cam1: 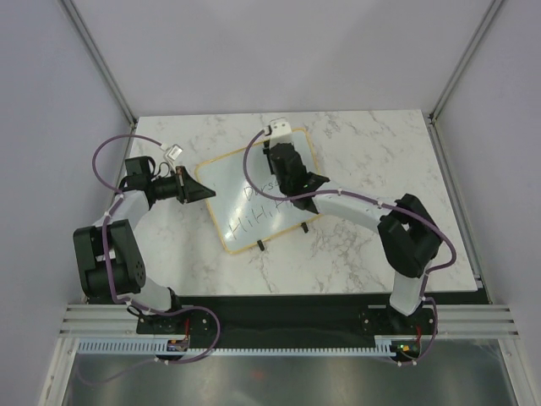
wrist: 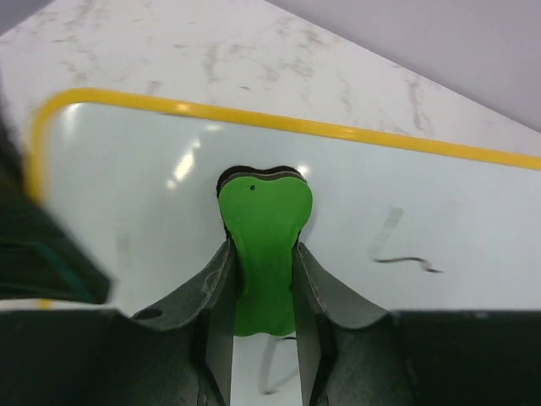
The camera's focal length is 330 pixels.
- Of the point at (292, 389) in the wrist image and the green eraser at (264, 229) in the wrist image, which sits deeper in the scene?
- The point at (292, 389) in the wrist image, by depth.
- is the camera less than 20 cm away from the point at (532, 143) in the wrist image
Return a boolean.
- false
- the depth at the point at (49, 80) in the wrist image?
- Close to 38.4 cm.
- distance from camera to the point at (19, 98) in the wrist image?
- Looks like 36.8 cm.
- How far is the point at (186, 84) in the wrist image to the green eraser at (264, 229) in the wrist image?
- Estimated: 33.4 cm.
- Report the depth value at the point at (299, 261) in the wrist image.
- That's 11.8 cm.
